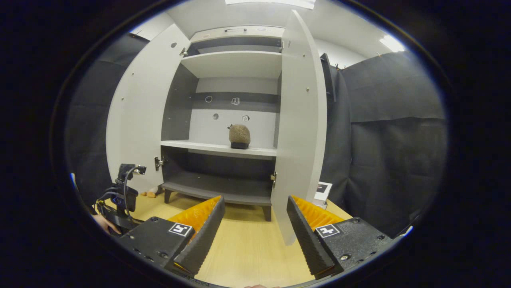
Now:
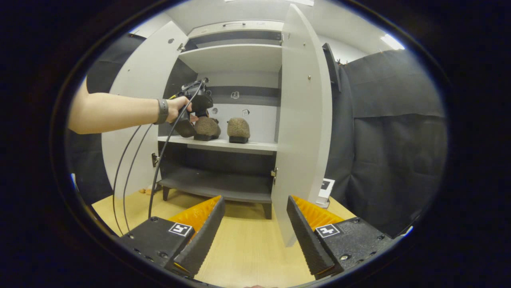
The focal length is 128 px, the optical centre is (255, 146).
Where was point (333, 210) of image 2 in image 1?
[332, 211]
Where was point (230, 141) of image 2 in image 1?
[232, 146]
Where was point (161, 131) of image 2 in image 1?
[163, 136]
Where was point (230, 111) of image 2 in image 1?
[231, 117]
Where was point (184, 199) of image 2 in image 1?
[185, 201]
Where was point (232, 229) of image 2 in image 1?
[233, 231]
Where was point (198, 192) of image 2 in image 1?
[199, 195]
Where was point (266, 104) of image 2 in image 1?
[266, 110]
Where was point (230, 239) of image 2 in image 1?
[232, 240]
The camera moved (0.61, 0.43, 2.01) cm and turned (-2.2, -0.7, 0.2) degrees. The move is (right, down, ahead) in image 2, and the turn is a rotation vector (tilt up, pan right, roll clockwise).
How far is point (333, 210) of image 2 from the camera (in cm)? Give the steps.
Match in image 1: (332, 211)
Lens distortion: too large to triangulate
Estimated depth ~ 47.6 cm
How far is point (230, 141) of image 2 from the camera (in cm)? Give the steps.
Match in image 1: (232, 146)
Lens distortion: small
With the camera's turn undone = (232, 146) rotated by (2.2, 0.7, -0.2) degrees = (234, 141)
Parallax in x = 234 - 230 = 4 px, too small to triangulate
Estimated depth ~ 38.3 cm
